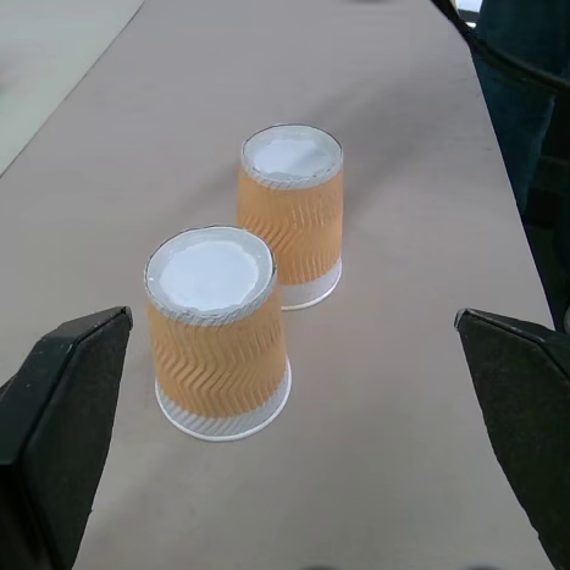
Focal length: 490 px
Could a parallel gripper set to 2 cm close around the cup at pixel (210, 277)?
Nope.
